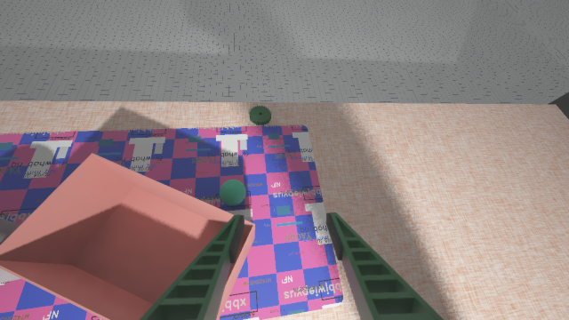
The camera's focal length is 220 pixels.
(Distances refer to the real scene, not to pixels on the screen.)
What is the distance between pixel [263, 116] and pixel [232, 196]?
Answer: 19.0 cm
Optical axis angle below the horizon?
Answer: 61°
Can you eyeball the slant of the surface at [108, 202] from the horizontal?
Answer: 90°
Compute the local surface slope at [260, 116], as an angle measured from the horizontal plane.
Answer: 1°
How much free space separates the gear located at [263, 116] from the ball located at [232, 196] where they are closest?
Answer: 13.9 cm
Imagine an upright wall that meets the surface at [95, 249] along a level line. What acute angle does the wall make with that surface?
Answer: 90°
